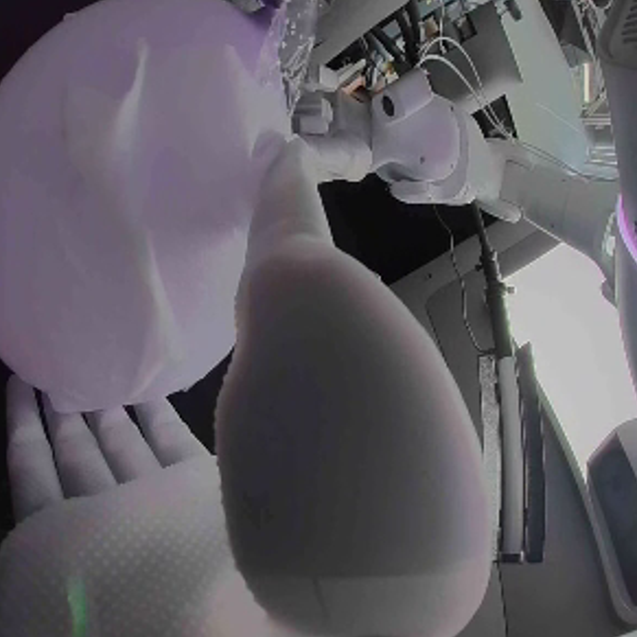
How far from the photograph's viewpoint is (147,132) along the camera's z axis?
3.08 inches

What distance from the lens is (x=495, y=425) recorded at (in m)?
0.603

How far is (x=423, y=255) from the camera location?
9.226ft

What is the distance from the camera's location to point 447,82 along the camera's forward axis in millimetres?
1071

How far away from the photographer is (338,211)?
2.742m

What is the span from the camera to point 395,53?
63.4 cm

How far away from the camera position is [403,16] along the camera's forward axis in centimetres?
61.9

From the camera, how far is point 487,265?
0.696 meters
